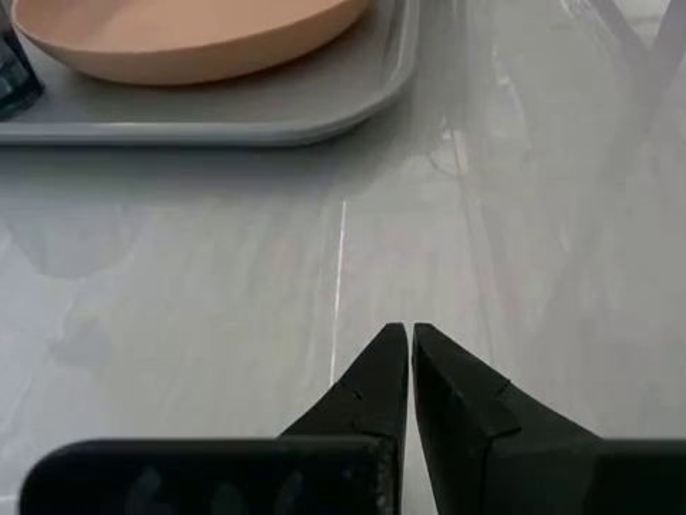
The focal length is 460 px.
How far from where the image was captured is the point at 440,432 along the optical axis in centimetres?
7.8

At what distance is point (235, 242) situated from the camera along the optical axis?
0.212 m

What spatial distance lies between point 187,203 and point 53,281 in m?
0.067

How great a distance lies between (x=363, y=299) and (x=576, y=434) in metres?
0.131

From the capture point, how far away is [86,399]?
0.562 ft

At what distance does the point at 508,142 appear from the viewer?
0.238 meters

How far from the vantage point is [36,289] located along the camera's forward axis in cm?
20.7

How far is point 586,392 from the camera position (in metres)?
0.154

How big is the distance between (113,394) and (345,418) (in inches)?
5.51

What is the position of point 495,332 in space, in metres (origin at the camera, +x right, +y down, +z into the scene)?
(0.057, 0.028, 0.171)

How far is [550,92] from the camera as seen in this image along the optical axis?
261 millimetres

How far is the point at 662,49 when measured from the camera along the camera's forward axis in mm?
278

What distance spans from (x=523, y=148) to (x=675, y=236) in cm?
8.1

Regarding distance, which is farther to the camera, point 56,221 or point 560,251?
point 56,221

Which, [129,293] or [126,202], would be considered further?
[126,202]

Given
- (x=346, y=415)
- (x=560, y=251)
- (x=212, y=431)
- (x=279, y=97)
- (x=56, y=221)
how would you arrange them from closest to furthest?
(x=346, y=415), (x=212, y=431), (x=560, y=251), (x=56, y=221), (x=279, y=97)

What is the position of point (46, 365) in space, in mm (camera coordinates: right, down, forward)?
(-113, 41, 181)

